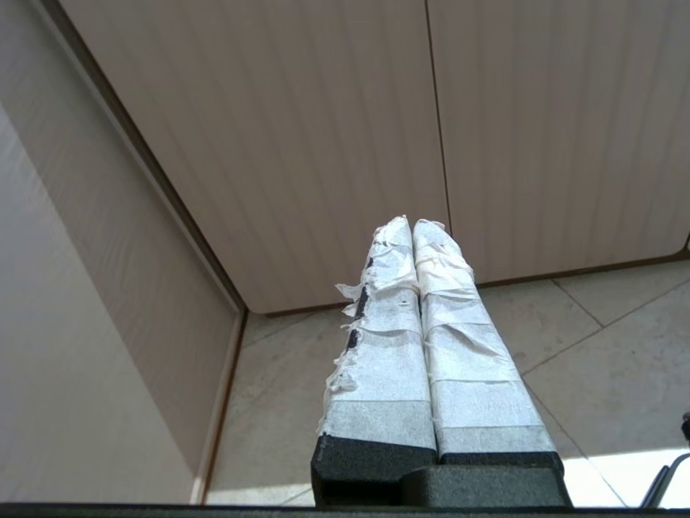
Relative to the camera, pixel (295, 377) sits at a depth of 87.3 cm.
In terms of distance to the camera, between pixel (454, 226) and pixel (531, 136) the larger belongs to pixel (454, 226).
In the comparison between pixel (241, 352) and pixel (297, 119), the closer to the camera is pixel (297, 119).
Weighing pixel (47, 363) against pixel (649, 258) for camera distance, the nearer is pixel (47, 363).
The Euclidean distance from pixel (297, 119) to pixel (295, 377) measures 47.2 cm.
